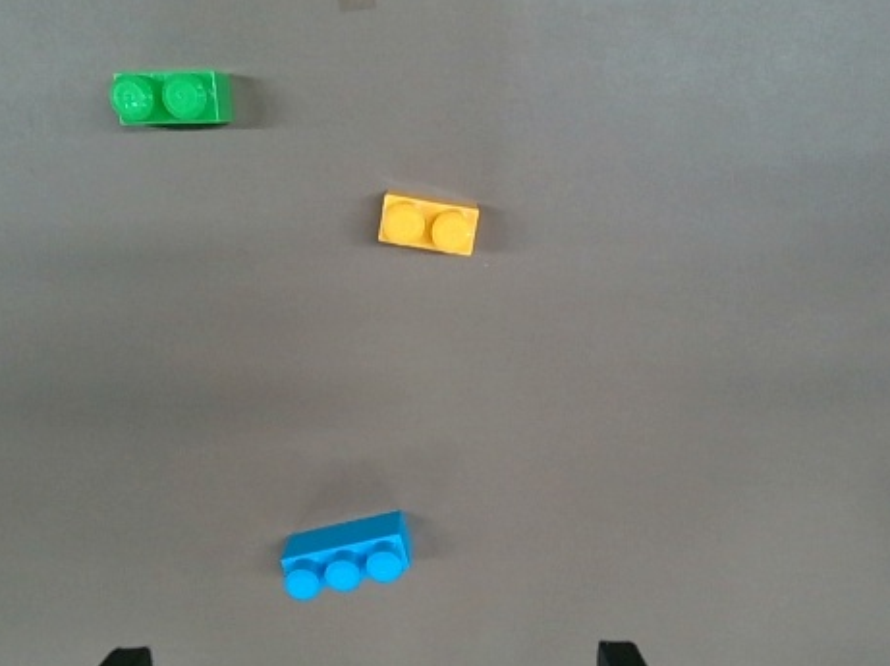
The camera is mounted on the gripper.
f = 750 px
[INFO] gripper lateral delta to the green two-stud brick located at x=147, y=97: Left 158 mm.
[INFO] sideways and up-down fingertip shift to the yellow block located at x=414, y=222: Right 2 mm, then up 131 mm.
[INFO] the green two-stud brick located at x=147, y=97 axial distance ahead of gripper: 302 mm.
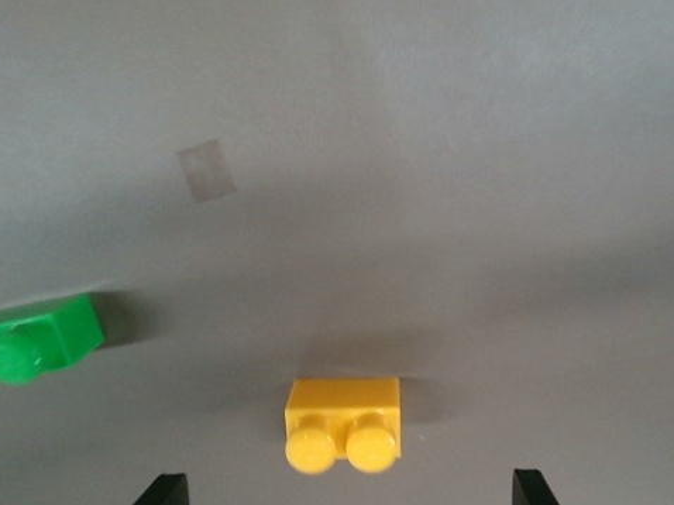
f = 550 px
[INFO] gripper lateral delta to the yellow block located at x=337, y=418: Left 17 mm.
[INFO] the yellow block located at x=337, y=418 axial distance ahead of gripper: 130 mm.
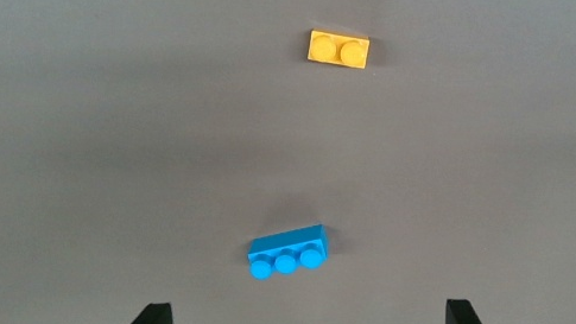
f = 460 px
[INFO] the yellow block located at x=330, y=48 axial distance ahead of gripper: 334 mm.
